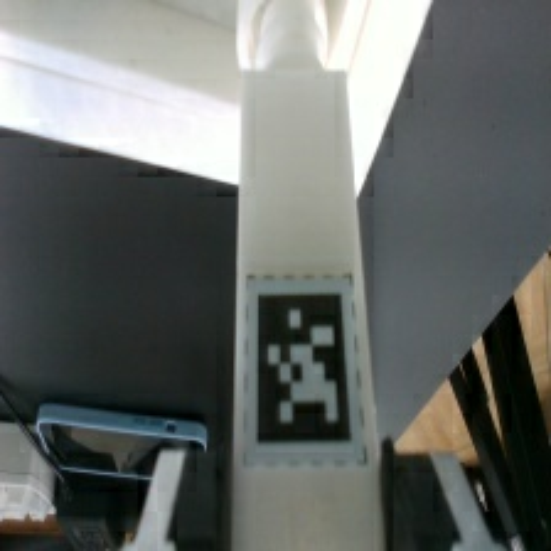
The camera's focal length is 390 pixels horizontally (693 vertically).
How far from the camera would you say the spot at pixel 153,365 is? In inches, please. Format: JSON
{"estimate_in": 12.3}
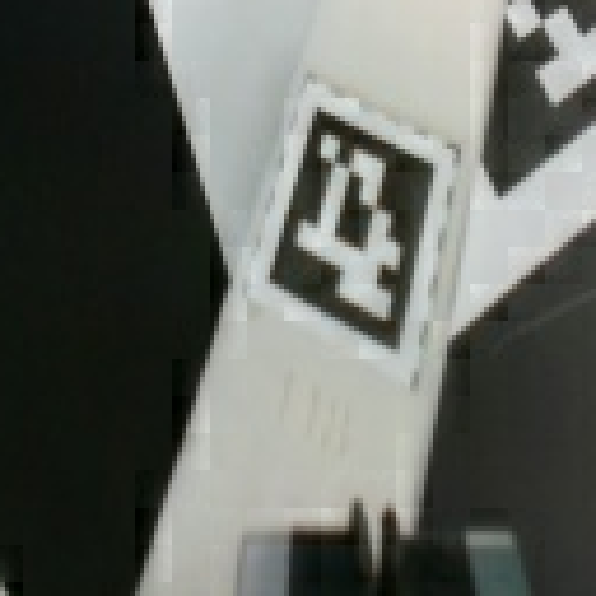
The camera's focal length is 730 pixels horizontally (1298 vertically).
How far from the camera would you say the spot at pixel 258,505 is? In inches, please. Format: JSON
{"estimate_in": 3.8}
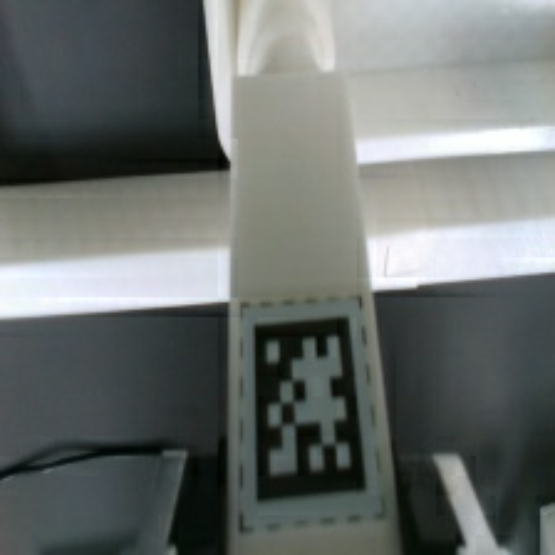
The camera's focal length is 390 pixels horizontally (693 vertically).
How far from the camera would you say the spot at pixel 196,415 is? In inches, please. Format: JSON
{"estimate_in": 11.0}
